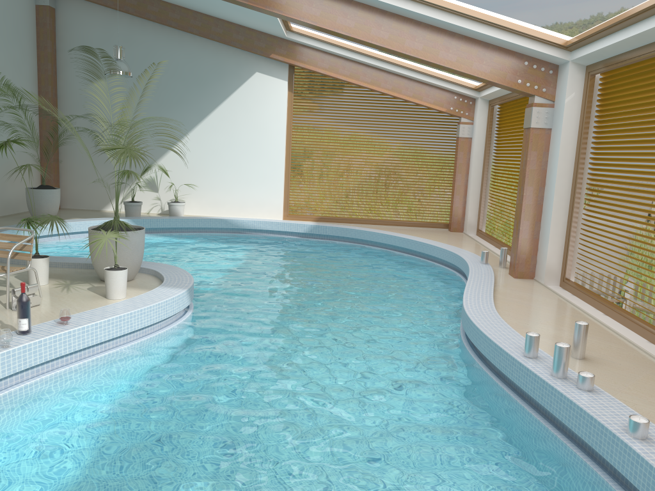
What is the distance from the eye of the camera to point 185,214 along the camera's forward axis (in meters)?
13.7

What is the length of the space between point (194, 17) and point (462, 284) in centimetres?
852

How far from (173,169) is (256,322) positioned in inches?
319

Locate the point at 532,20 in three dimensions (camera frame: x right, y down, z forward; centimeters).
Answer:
(606, -667, 1678)

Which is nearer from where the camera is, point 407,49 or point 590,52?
point 590,52

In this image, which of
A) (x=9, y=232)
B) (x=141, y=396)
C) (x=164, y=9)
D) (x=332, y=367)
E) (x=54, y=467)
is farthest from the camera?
(x=164, y=9)

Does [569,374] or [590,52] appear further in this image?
[590,52]

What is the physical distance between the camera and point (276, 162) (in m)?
13.5

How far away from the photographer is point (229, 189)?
44.7ft

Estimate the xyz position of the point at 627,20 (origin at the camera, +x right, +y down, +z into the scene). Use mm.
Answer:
(3092, -2326, 5853)

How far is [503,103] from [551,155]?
456cm

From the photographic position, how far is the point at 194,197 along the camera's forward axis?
13.7 meters

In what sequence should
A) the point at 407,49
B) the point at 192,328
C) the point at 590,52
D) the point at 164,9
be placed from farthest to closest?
the point at 164,9 → the point at 407,49 → the point at 590,52 → the point at 192,328

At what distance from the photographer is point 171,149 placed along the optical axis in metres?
5.40

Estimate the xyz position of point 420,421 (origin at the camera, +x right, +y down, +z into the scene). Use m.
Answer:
(0.70, 1.32, 4.26)

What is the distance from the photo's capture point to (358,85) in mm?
12936

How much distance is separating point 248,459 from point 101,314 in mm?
2481

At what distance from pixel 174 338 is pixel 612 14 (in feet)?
49.6

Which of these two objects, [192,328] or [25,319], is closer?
[25,319]

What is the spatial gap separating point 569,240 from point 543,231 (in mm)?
442

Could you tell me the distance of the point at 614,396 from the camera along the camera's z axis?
14.0ft

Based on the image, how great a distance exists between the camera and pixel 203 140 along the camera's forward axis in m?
13.4

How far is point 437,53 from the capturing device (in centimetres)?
792
